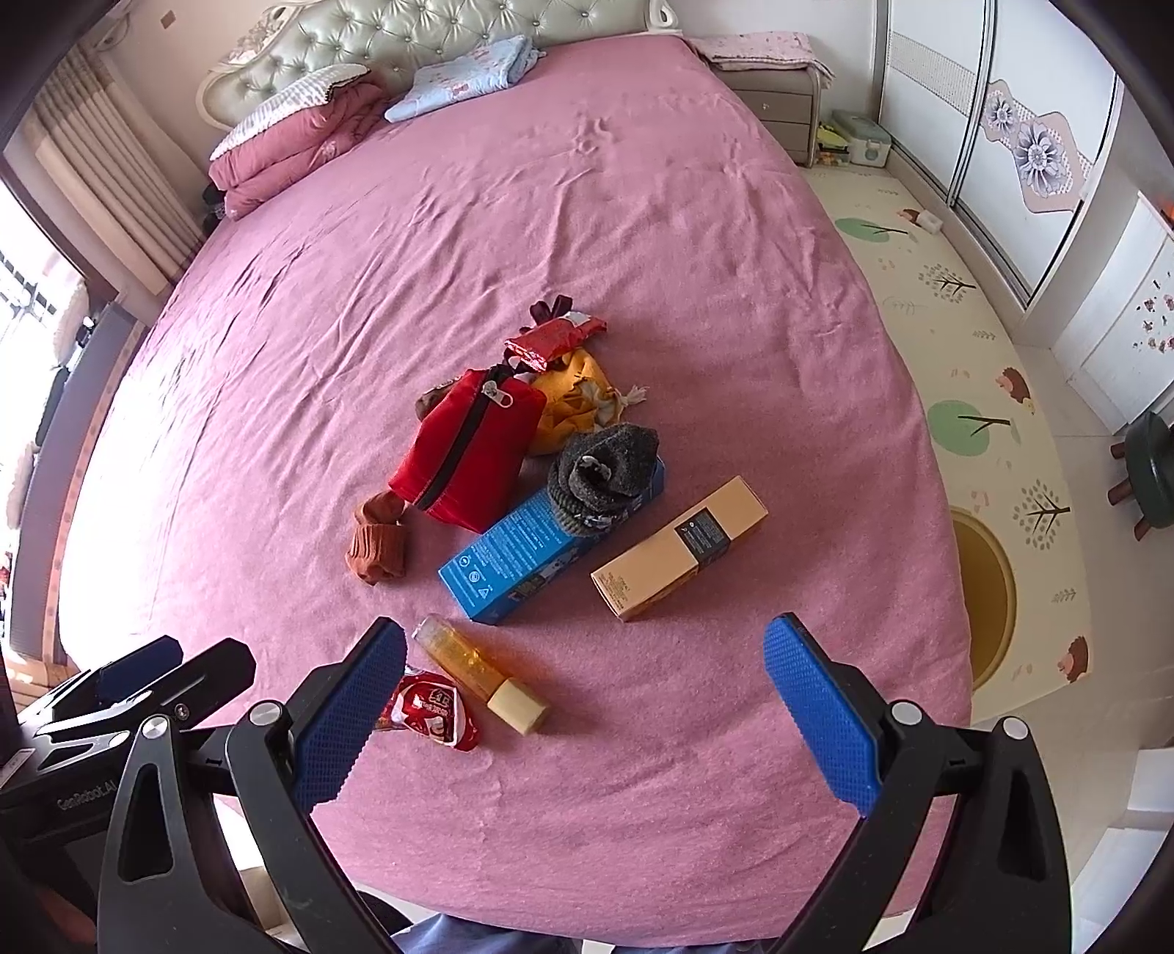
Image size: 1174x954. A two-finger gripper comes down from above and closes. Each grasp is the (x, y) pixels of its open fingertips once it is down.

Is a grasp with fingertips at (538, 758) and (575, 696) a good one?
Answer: No

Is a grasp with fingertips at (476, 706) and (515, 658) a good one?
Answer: Yes

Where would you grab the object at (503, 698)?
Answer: [[469, 696], [497, 651]]

